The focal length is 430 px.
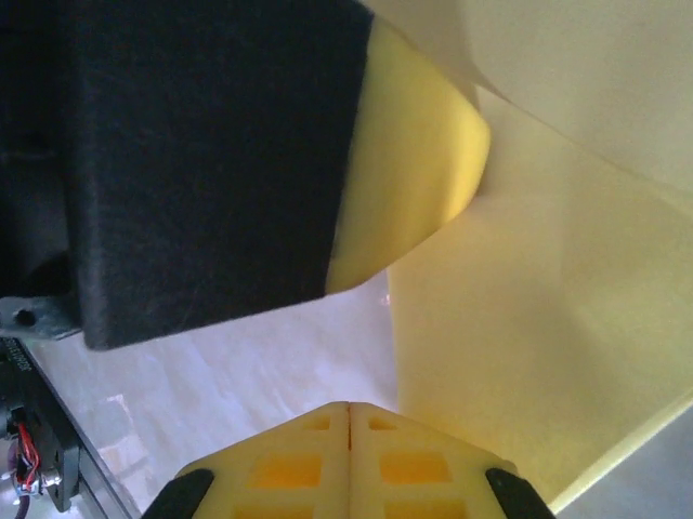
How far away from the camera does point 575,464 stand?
8.1cm

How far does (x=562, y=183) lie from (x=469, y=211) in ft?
0.058

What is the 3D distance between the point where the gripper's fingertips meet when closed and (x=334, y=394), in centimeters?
2.5

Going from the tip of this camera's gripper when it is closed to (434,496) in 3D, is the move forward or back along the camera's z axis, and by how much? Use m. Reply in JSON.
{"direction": "back", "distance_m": 0.035}

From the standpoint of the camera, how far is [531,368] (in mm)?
83

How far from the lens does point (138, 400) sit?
0.661 feet

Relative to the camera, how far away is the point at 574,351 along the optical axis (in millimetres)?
77

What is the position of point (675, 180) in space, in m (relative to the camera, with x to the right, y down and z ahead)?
(0.050, -0.013, 0.064)

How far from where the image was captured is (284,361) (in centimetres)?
12.9

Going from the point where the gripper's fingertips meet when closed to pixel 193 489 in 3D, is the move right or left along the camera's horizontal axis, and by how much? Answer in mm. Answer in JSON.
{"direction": "left", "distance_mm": 22}

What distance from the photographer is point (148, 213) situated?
0.045 m

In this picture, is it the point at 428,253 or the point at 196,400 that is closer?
the point at 428,253

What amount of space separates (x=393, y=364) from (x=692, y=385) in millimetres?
57

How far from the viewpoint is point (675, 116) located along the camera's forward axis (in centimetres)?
6.3

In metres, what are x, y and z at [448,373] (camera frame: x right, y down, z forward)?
(0.023, 0.024, 0.094)

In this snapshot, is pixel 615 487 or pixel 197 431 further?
pixel 197 431

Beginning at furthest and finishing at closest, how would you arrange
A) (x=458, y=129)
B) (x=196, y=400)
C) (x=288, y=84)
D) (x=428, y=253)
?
(x=196, y=400)
(x=428, y=253)
(x=458, y=129)
(x=288, y=84)

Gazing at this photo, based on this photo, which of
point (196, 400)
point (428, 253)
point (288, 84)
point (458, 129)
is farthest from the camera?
point (196, 400)

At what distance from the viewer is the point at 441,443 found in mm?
71

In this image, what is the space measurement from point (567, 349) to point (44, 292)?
8.7 cm

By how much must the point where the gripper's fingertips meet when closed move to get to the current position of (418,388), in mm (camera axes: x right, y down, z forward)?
(16, -6, 7)

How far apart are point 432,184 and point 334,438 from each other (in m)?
0.046

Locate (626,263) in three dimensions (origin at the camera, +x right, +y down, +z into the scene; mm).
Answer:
(47, 0, 70)

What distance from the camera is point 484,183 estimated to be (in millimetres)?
83

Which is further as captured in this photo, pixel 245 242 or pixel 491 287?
pixel 491 287

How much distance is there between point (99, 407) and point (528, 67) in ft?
0.852
